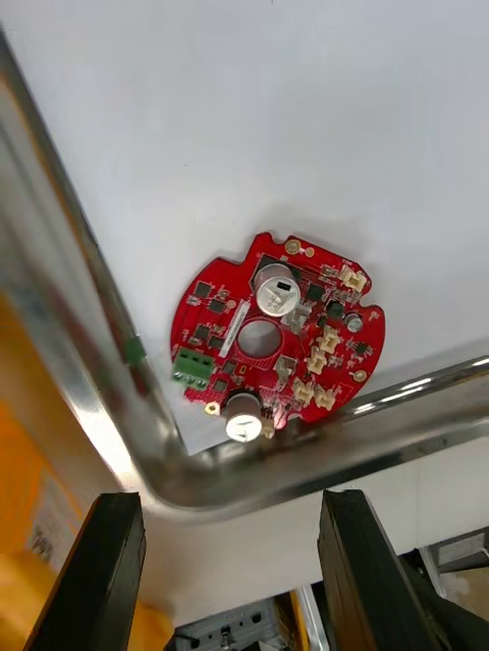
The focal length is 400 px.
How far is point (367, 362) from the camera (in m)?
0.18
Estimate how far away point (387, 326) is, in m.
0.19
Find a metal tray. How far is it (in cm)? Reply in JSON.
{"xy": [306, 478], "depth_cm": 18.7}
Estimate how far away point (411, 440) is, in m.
0.19
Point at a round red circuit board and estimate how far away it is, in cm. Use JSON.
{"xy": [275, 335], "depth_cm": 17.3}
